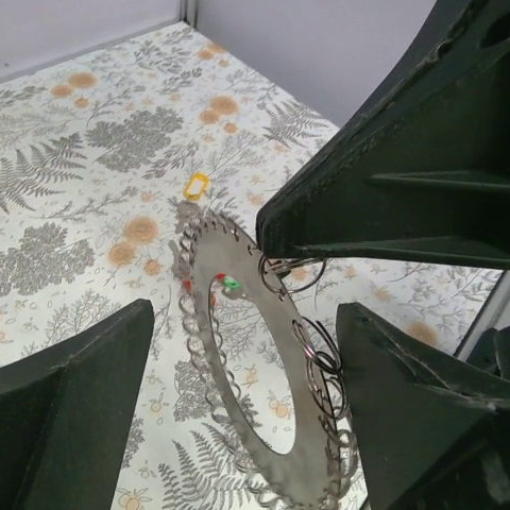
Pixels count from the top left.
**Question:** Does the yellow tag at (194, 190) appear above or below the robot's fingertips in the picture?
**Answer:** Above

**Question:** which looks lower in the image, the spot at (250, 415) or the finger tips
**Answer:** The spot at (250, 415)

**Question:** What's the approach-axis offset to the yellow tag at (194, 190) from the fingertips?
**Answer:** ~34.0 centimeters

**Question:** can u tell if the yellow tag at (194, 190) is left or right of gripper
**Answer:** Left

